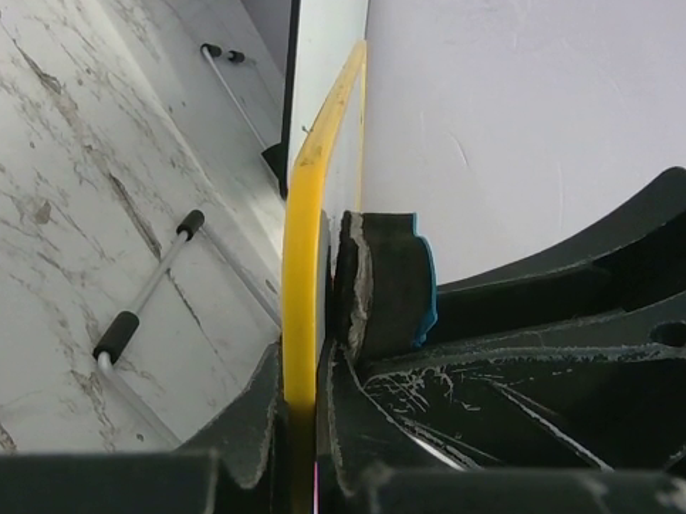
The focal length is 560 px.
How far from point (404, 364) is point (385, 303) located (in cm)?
1.9

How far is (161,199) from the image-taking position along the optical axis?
325 mm

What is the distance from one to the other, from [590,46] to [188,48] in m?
0.530

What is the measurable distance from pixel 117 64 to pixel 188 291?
159 mm

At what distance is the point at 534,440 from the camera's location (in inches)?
6.12

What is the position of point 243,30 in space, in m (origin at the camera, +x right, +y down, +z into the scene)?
(-0.120, -0.272, 0.674)

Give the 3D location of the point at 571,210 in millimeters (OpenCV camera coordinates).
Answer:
(324, -65, 812)

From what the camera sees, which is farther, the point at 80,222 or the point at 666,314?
the point at 80,222

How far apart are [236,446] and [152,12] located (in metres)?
0.448

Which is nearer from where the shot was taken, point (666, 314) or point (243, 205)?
point (666, 314)

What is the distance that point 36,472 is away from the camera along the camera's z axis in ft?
0.107

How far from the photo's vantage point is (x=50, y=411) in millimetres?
189

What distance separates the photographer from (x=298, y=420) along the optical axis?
94 millimetres

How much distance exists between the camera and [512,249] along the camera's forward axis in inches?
33.19

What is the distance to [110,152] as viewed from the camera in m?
0.298

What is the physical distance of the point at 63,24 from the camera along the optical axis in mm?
313

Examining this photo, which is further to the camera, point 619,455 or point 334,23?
point 334,23

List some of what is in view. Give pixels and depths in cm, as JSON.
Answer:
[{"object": "eraser", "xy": [414, 291], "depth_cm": 13.4}]
